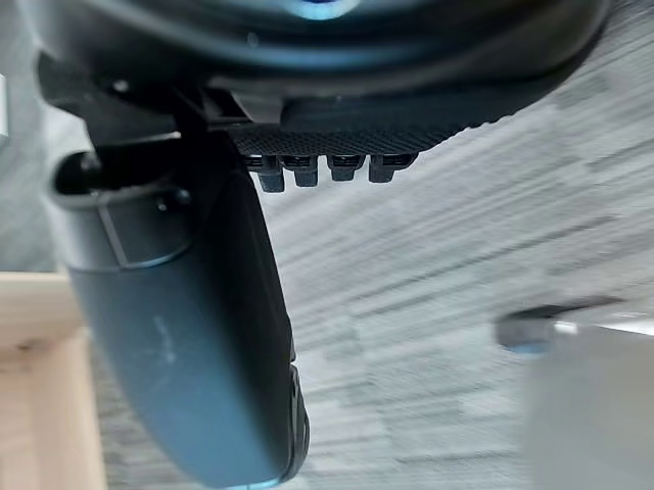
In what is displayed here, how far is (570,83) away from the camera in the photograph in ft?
1.70

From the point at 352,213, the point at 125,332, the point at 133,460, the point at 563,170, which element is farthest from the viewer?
the point at 133,460

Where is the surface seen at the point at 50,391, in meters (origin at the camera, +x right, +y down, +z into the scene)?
(-0.906, 0.466, 0.979)

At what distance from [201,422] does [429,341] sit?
599mm

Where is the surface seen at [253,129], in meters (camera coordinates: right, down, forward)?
(-0.016, -0.025, 0.064)

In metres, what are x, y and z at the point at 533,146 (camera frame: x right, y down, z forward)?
(0.353, -0.176, 0.537)

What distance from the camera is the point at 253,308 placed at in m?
0.06

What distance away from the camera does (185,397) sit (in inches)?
2.37

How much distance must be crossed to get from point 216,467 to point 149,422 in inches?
0.79

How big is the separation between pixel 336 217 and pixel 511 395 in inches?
18.84

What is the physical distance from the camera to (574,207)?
50.4 cm

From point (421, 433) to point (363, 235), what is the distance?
412mm

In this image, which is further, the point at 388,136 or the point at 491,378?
the point at 491,378

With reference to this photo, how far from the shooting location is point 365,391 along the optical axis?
0.66 m

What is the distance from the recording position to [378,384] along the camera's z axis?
64.5 cm

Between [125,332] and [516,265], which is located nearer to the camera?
[125,332]

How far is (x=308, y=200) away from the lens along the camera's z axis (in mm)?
752

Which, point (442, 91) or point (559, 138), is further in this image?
point (559, 138)

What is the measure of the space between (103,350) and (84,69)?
47 millimetres

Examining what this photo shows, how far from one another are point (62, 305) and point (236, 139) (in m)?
1.19

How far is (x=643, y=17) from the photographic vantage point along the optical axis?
0.47m

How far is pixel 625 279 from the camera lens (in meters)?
0.47

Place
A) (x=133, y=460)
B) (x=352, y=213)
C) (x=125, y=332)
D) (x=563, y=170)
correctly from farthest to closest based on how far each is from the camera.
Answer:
(x=133, y=460)
(x=352, y=213)
(x=563, y=170)
(x=125, y=332)
